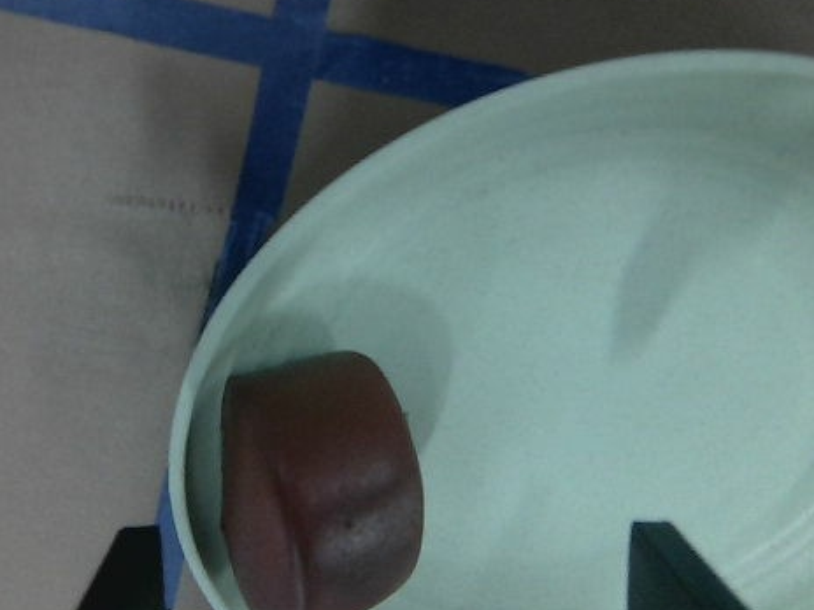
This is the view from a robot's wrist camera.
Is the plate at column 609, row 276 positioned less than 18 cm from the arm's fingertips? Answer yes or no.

yes

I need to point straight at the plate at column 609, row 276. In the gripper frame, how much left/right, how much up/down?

right by 5.0 cm and up by 5.1 cm

